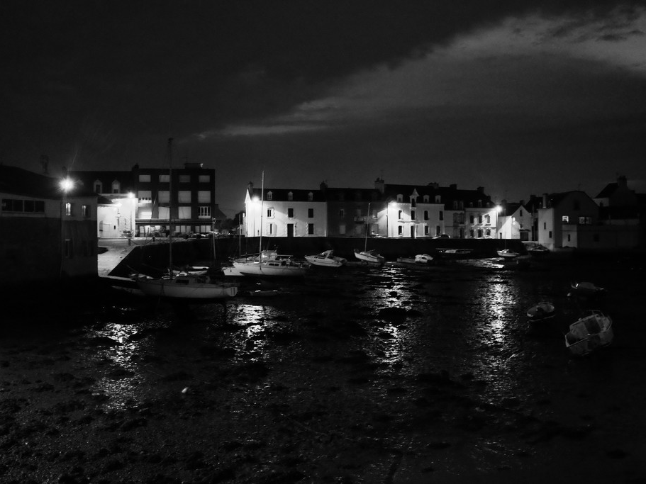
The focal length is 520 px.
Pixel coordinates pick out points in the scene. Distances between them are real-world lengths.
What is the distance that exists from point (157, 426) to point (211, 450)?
2.23 m

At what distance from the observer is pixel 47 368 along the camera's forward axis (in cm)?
1942

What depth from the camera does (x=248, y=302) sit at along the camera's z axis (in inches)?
1446

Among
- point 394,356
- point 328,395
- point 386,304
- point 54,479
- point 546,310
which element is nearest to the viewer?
point 54,479

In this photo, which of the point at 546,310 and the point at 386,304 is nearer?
the point at 546,310

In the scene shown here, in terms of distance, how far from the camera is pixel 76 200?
38.0 m

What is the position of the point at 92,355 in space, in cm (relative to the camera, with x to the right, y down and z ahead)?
(-956, 471, 2140)

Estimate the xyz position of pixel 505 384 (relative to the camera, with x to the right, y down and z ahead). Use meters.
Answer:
(6.47, 5.05, 18.28)

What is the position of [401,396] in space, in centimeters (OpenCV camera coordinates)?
(257, 510, 1702)

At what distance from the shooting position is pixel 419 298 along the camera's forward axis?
40.1 metres

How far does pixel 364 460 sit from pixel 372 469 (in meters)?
0.48

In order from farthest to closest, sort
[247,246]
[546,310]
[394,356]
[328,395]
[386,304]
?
[247,246] → [386,304] → [546,310] → [394,356] → [328,395]

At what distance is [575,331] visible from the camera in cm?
2280

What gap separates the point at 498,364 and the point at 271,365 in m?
9.15

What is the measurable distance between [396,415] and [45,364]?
1362cm

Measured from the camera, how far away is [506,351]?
23.0 metres

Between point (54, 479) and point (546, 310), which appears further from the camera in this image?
point (546, 310)

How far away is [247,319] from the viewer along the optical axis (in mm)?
30349

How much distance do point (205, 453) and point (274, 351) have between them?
32.7 ft

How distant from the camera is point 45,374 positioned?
18.6 metres

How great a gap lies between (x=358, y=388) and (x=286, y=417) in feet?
11.6

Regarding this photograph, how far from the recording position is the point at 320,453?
42.4 ft

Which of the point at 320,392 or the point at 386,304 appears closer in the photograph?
the point at 320,392
